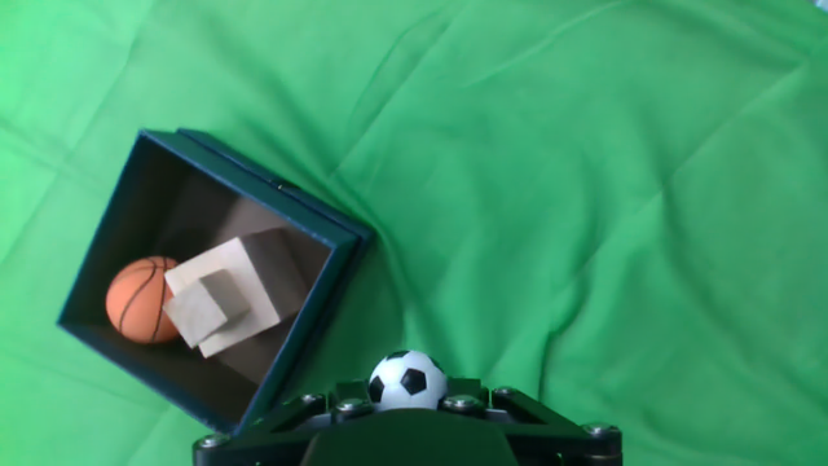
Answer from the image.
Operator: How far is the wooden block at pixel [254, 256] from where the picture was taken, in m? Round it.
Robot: Maybe 0.38 meters.
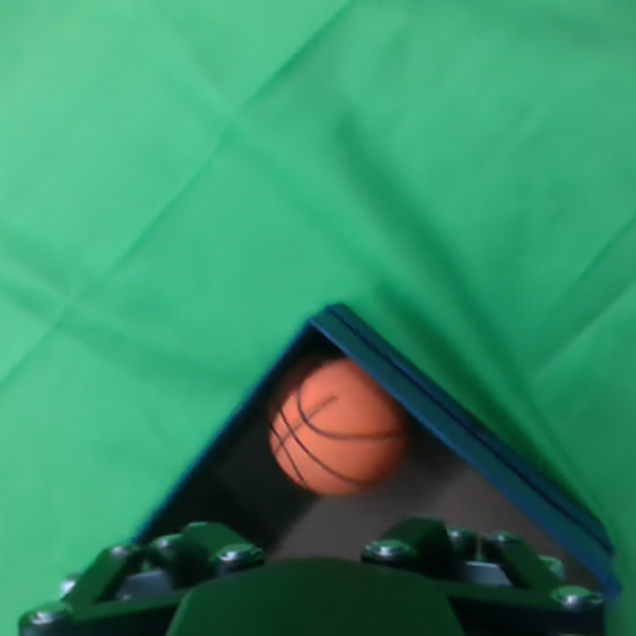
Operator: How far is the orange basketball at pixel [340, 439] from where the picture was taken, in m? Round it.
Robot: Maybe 0.31 meters.
